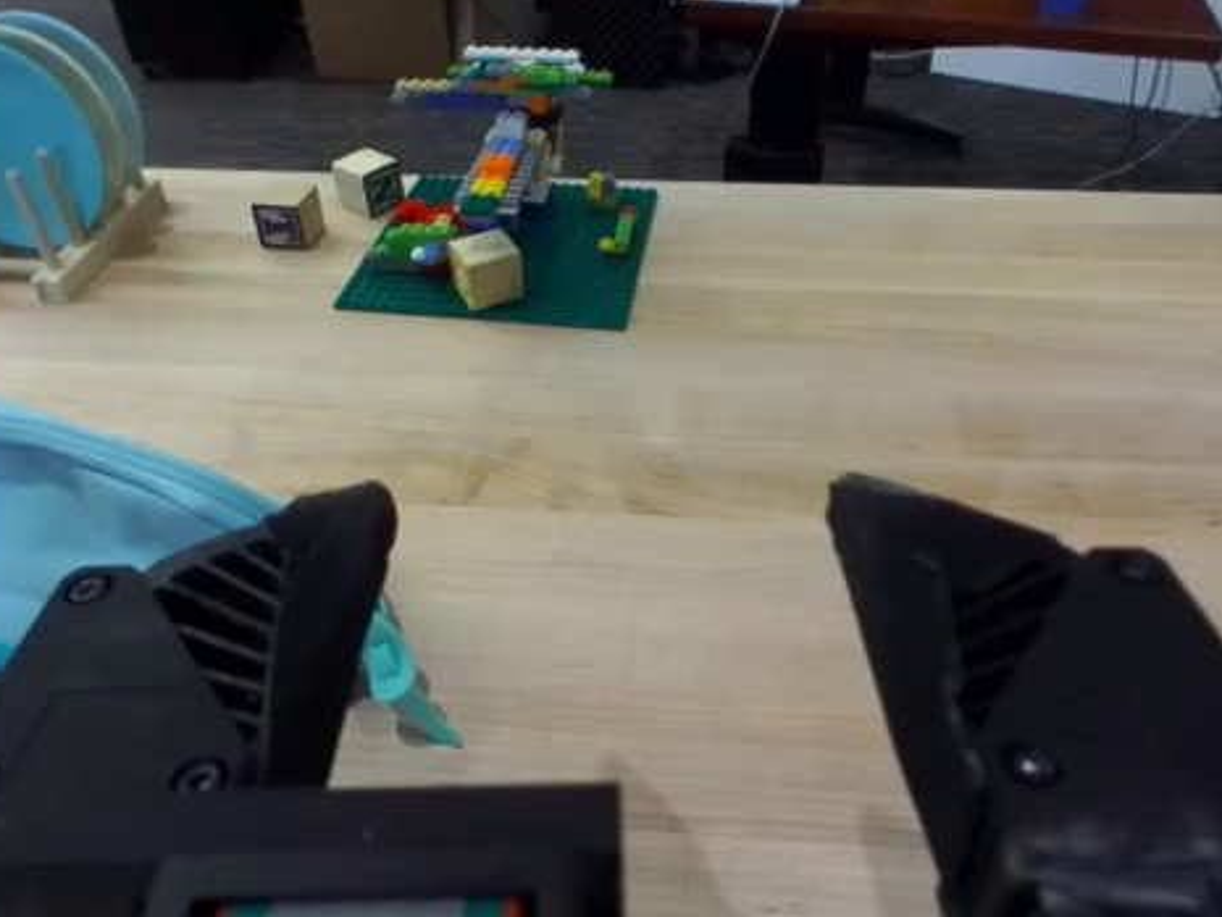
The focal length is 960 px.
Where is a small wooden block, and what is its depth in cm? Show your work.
Position in the image: (484, 258)
Edge pixels: (452, 277), (519, 262)
Apparent span = √((519 - 452)² + (277 - 262)²) = 69 px
Actual span ≈ 3.6 cm
Depth = focal length × actual span / apparent span = 960 × 3.6 / 69 = 50.1 cm
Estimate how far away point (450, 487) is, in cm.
41.5
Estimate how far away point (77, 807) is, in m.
0.103
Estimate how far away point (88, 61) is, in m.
0.540
